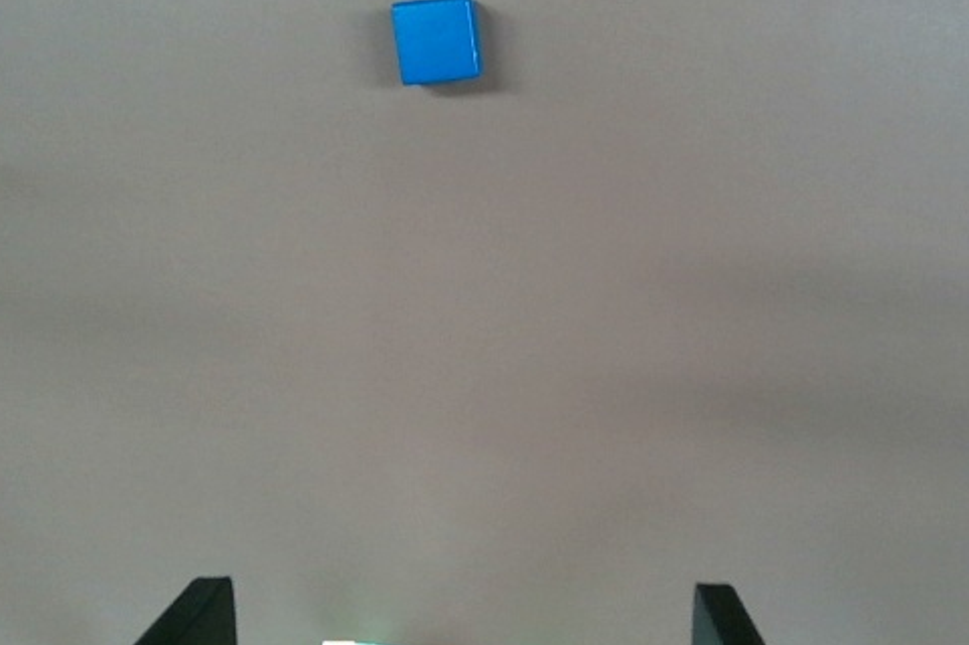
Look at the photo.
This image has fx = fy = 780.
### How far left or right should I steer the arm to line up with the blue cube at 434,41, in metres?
left 0.043 metres

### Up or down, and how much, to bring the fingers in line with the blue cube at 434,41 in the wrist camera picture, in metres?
up 0.194 metres

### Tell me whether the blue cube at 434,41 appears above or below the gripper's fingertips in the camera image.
above

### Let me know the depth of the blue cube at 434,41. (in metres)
0.486 metres

